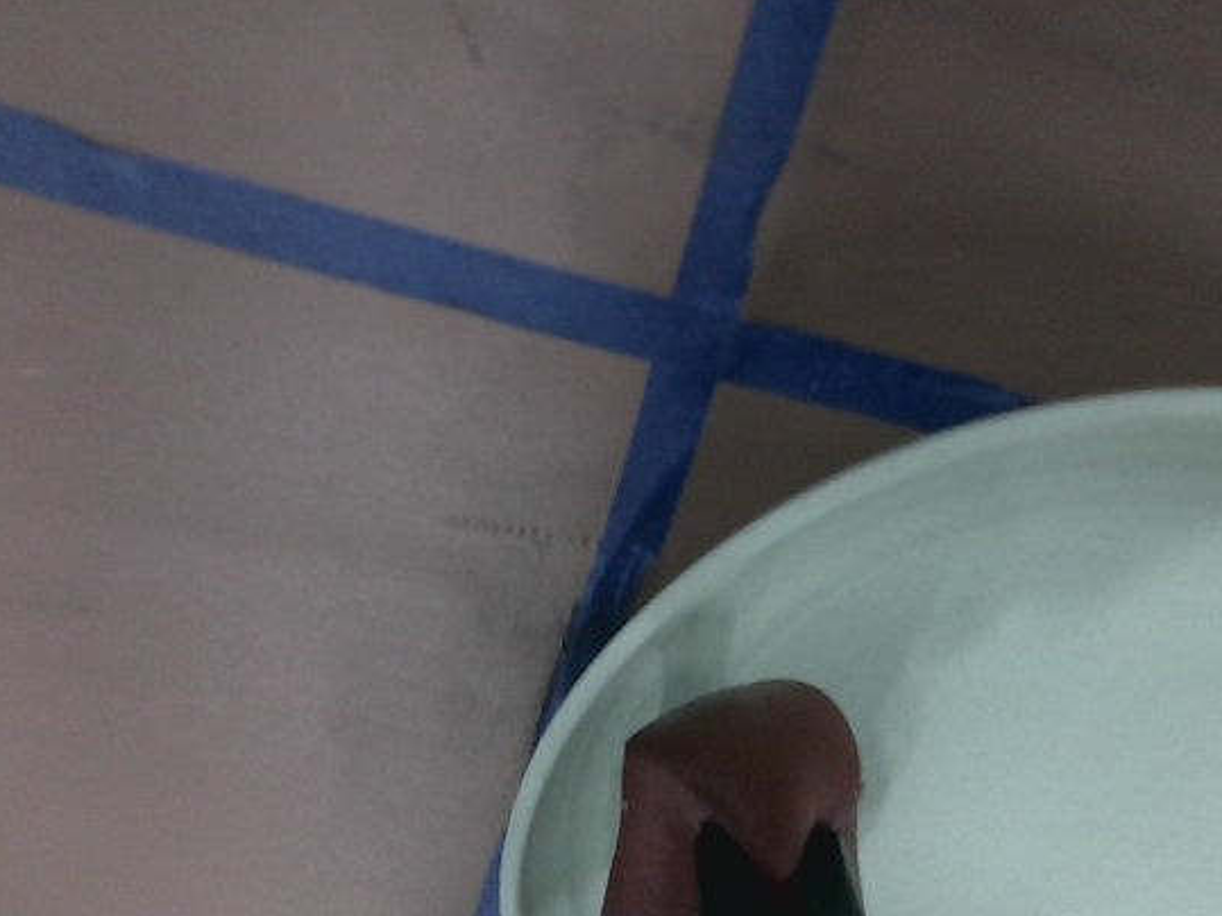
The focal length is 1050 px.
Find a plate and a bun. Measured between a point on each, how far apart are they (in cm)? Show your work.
Plate: pixel (1089, 701), depth ≈ 18.3 cm
Bun: pixel (737, 769), depth ≈ 14.5 cm
Offset in the image plane ≈ 6.3 cm
Depth offset = 18.3 - 14.5 = 3.8 cm
Straight-line distance = √(offset in the image plane² + depth offset²) = √(6.3² + 3.8²) = 7.4 cm
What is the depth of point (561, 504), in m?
0.167
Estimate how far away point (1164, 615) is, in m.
0.175
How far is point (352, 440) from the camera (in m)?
0.161
